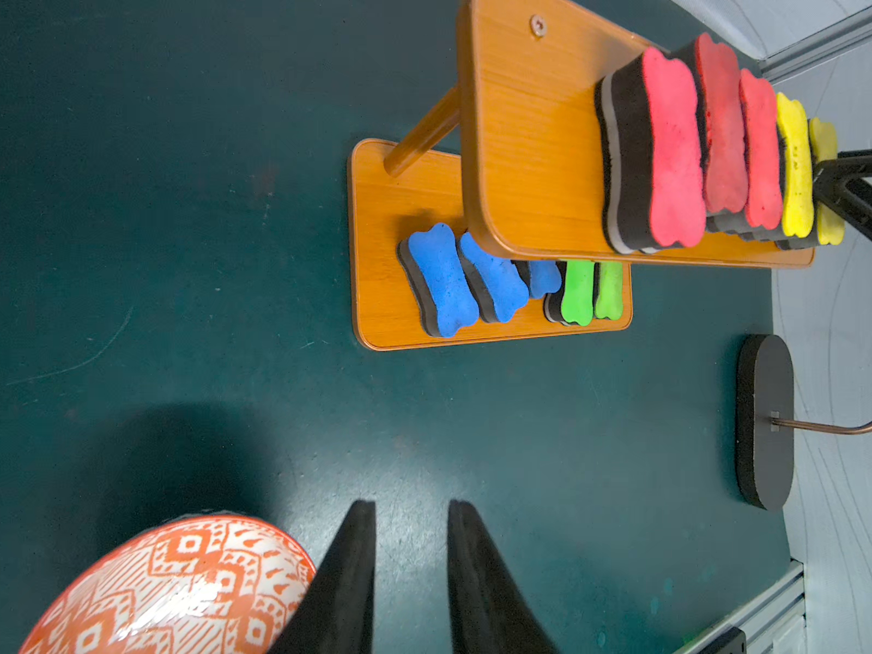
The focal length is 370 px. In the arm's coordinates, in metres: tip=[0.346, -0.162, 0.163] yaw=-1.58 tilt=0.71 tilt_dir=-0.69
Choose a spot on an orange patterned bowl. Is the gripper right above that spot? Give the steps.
Orange patterned bowl: at (203, 587)
Going straight down, the gripper lands at: (300, 418)
Error right in the image: about -0.051 m
Error up in the image: about -0.076 m
Image right, in the arm's axes = (cos(yaw), sin(yaw)) = (cos(-1.58), sin(-1.58)) = (-0.009, -1.000)
Image up, in the arm's axes = (-sin(yaw), cos(yaw)) = (1.000, -0.009)
Move = error right * image right + error up * image up = -0.051 * (-0.009, -1.000) + (-0.076) * (1.000, -0.009) = (-0.076, 0.052) m
New position = tip + move = (0.346, -0.162) + (-0.076, 0.052) = (0.270, -0.110) m
Length of the move = sqrt((-0.076)^2 + 0.052^2) = 0.092 m
Lined up (within 0.02 m)? 0.092 >= 0.02, so no
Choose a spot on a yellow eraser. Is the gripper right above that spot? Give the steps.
Yellow eraser: at (798, 212)
Going straight down, the gripper lands at: (300, 418)
Error right in the image: about 0.210 m
Error up in the image: about 0.104 m
Image right, in the arm's axes = (cos(yaw), sin(yaw)) = (cos(-1.58), sin(-1.58)) = (-0.009, -1.000)
Image up, in the arm's axes = (-sin(yaw), cos(yaw)) = (1.000, -0.009)
Move = error right * image right + error up * image up = 0.210 * (-0.009, -1.000) + 0.104 * (1.000, -0.009) = (0.102, -0.211) m
New position = tip + move = (0.346, -0.162) + (0.102, -0.211) = (0.448, -0.373) m
Length of the move = sqrt(0.102^2 + (-0.211)^2) = 0.234 m
Lined up (within 0.02 m)? 0.234 >= 0.02, so no
